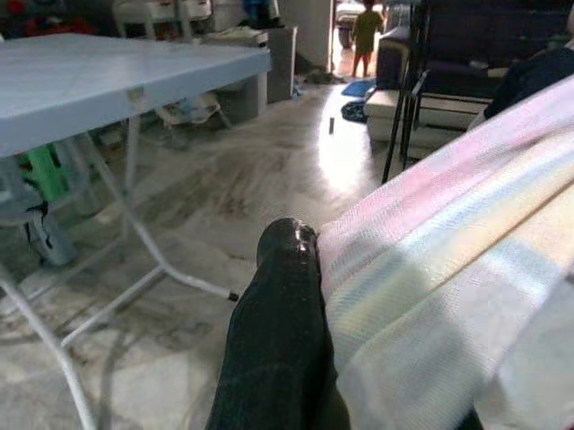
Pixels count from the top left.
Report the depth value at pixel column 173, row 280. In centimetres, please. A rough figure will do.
113
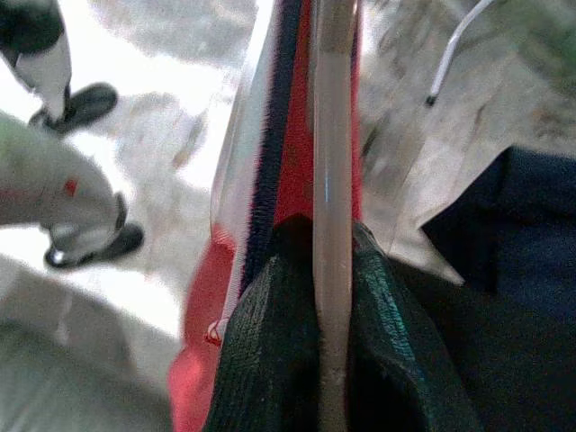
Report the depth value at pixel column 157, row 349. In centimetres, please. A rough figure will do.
78
